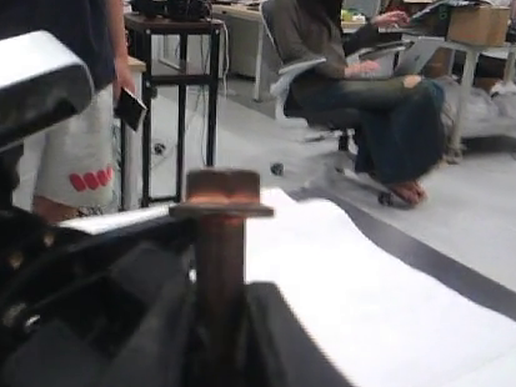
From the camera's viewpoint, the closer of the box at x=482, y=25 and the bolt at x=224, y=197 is the bolt.
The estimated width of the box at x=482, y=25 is 0.7ft.
